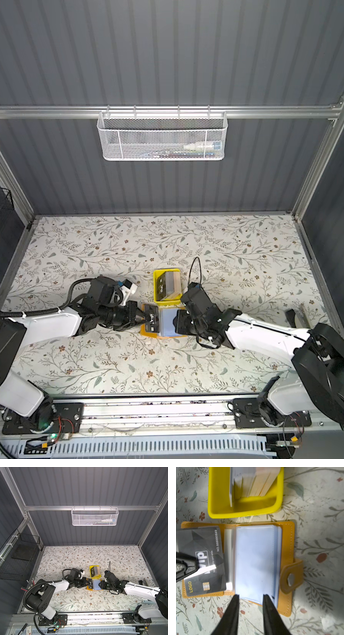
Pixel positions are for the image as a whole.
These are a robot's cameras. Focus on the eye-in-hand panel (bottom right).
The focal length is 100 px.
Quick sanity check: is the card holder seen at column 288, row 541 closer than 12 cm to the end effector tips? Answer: yep
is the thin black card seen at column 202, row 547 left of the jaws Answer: yep
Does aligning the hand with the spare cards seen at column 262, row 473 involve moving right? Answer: yep
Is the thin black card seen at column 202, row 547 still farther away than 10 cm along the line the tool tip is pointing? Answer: nope
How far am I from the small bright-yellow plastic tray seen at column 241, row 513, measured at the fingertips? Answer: 3.2 in
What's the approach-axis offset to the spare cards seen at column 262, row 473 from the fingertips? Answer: 1.9 in
